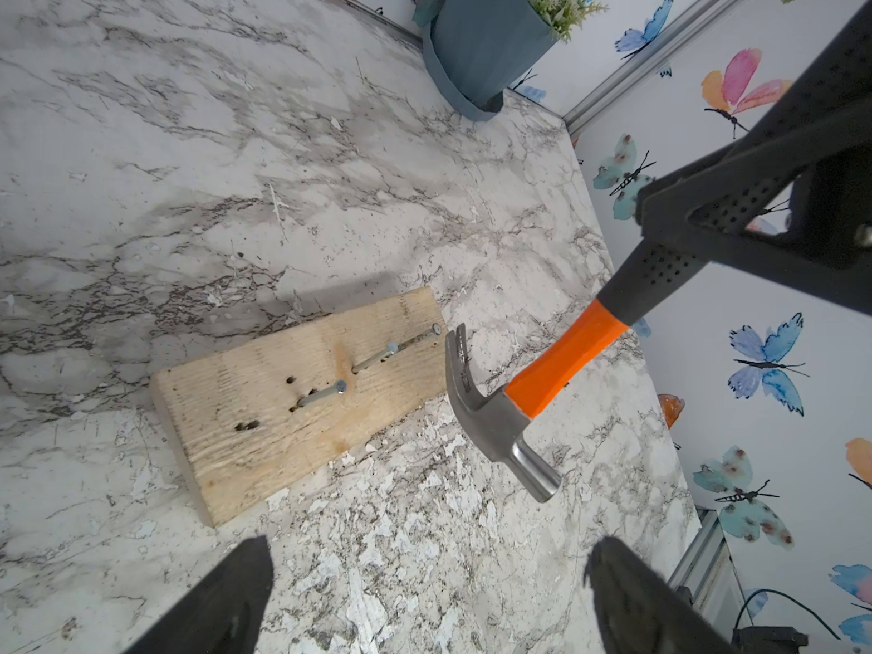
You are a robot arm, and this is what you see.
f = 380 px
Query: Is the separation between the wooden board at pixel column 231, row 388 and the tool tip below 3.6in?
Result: No.
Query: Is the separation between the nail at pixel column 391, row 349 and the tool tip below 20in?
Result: Yes.
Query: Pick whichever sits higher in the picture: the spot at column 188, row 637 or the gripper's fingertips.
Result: The gripper's fingertips.
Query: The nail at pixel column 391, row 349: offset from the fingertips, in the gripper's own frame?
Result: Left 0.9in, down 1.6in, forward 7.0in.
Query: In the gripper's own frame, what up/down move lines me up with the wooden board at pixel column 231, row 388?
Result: Down 1.0in.
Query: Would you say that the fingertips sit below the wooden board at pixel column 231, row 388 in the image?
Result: Yes.
